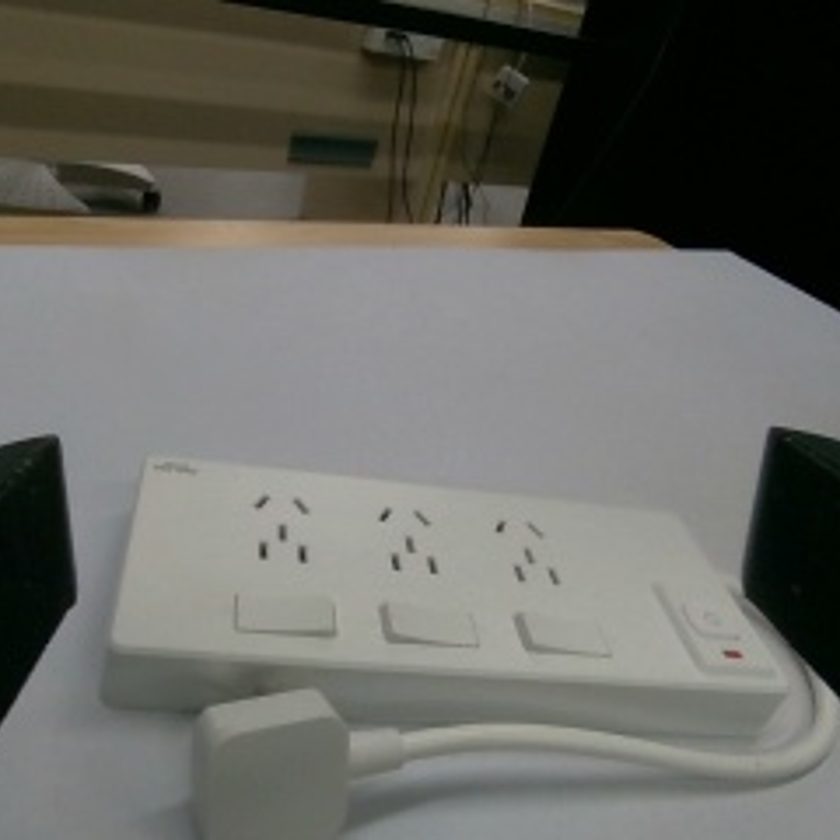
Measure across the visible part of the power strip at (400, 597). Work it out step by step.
True size ≈ 20.9 cm
Edge pixels: (119, 581), (744, 618)
Apparent size = √((744 - 119)² + (618 - 581)²) = 626 px
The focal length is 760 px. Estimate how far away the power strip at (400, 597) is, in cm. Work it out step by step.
Depth = focal length · true size / apparent size = 760 · 20.9 / 626 = 25.4 cm
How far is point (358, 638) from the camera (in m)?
0.222
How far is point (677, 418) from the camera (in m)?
0.429
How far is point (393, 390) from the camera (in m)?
0.393
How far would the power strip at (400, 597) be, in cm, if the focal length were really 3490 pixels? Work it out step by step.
Depth = focal length · true size / apparent size = 3490 · 20.9 / 626 = 116.5 cm
